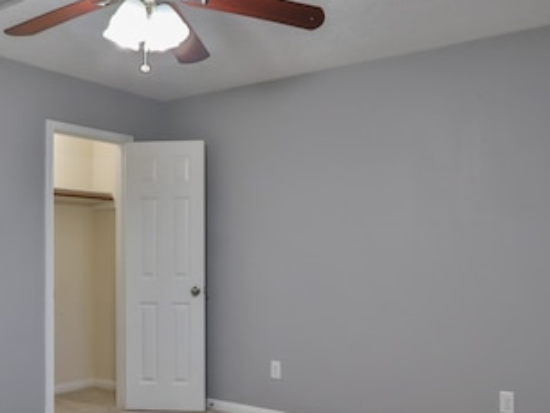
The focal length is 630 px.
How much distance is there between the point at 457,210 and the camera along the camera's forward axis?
354 centimetres

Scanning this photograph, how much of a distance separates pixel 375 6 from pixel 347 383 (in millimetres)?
2251

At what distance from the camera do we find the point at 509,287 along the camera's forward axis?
3.33m

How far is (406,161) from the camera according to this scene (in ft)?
12.3

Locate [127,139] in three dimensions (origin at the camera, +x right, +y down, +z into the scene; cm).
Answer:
(-108, -48, 469)

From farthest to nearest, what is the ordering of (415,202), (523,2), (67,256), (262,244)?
(67,256)
(262,244)
(415,202)
(523,2)

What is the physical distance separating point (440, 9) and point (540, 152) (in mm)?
906

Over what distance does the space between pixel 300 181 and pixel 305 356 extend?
1.18 metres

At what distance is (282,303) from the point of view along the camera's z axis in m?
4.26

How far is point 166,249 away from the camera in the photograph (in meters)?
4.60

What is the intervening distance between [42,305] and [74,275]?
1.34 m

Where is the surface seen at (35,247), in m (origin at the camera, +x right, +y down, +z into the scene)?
(-1.52, 0.27, 4.06)

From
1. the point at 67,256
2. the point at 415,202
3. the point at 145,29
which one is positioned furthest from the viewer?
the point at 67,256

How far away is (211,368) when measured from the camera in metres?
4.58

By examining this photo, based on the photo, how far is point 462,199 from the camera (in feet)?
11.6

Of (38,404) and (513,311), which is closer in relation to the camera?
(513,311)

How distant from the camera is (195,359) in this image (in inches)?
177

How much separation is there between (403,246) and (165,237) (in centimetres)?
180

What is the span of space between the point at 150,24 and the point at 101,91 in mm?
2322

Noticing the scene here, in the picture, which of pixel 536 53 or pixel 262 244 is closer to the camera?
pixel 536 53

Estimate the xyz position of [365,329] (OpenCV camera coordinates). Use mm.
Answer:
(570, 774, 3863)

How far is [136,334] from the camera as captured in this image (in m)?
4.58

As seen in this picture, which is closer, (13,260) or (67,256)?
(13,260)
